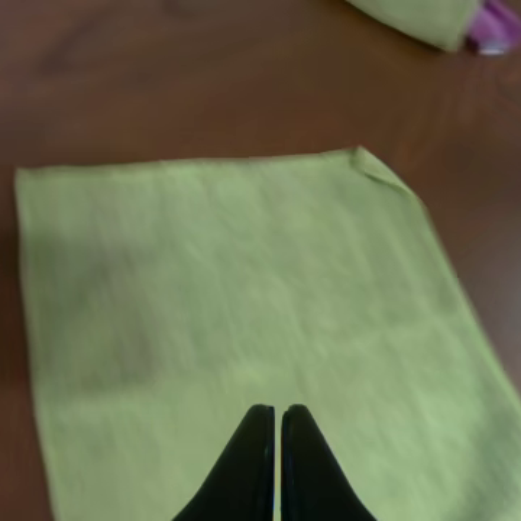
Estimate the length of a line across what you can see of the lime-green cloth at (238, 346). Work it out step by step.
Real size ≈ 31.3 cm
Edges: (33, 359), (481, 332)
Apparent size = sqrt((481 - 33)^2 + (359 - 332)^2) = 449 px
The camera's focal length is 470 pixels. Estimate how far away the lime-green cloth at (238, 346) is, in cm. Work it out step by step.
Depth = focal length * real size / apparent size = 470 * 31.3 / 449 = 32.8 cm
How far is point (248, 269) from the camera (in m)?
0.329
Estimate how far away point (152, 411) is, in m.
0.267
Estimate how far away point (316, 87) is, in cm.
44.4
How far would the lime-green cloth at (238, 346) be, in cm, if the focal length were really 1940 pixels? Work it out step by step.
Depth = focal length * real size / apparent size = 1940 * 31.3 / 449 = 135.2 cm
